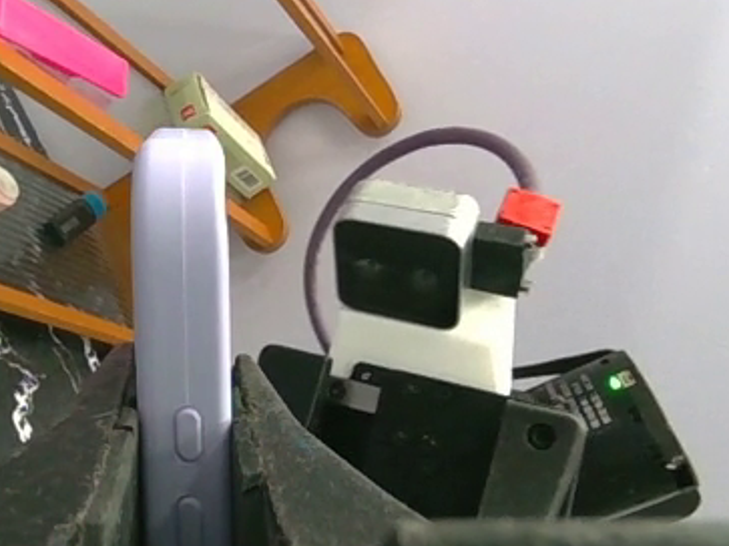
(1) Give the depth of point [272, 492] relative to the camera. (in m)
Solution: I'd estimate 0.086 m.
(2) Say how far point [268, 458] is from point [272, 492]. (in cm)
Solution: The distance is about 0.9 cm.
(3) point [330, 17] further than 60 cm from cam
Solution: Yep
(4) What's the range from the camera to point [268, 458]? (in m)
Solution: Approximately 0.094 m.
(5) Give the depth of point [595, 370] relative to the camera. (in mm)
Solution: Depth: 347 mm.
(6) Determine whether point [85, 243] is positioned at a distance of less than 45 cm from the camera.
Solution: Nope
